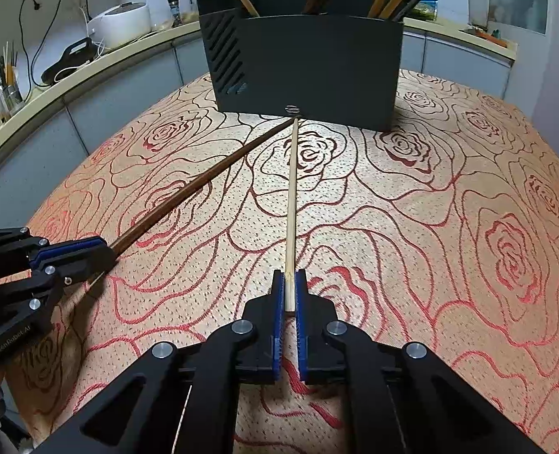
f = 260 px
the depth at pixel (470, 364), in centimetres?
Pixel (470, 364) sits about 8.8 cm away.

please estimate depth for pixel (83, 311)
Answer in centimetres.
The camera is 12.5 cm from pixel (83, 311).

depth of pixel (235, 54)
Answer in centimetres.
22.0 cm, roughly.

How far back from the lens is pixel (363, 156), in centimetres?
Maybe 20.0 cm.

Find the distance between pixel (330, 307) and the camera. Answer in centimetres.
About 9.5 cm from the camera.

